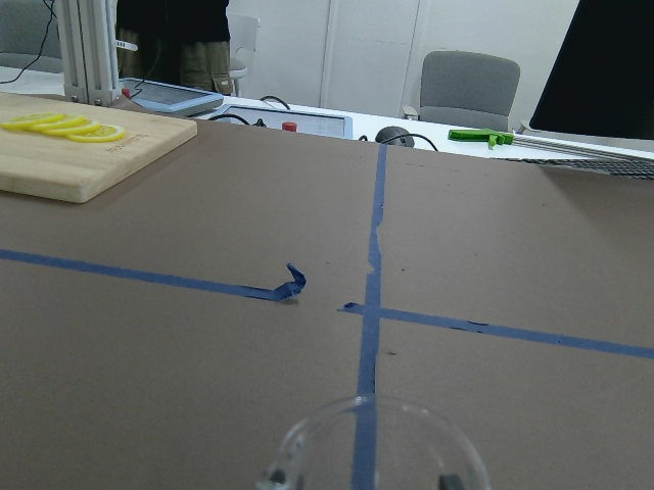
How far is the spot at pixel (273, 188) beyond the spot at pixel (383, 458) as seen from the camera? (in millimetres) 264 mm
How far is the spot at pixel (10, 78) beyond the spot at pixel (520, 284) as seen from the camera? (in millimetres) 882 mm
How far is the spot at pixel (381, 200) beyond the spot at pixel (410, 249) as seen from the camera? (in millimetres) 88 mm
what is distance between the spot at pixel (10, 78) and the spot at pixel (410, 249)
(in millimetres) 1313 mm
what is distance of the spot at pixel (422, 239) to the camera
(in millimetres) 397 mm
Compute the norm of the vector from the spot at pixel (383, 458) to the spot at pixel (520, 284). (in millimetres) 199 mm
